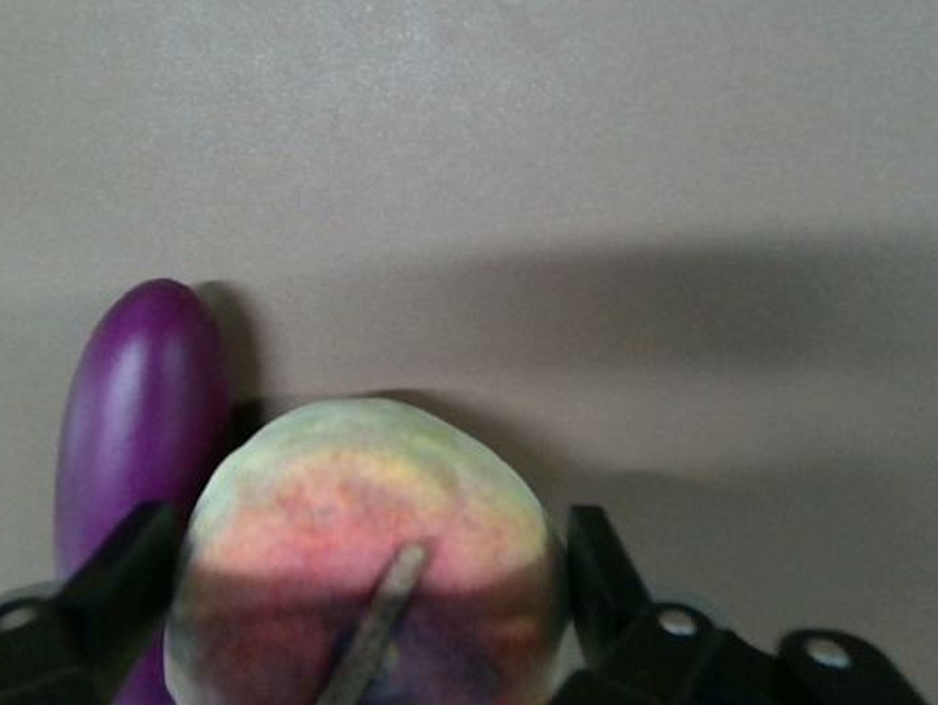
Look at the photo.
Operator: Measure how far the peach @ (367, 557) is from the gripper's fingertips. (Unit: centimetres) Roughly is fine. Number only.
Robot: 4
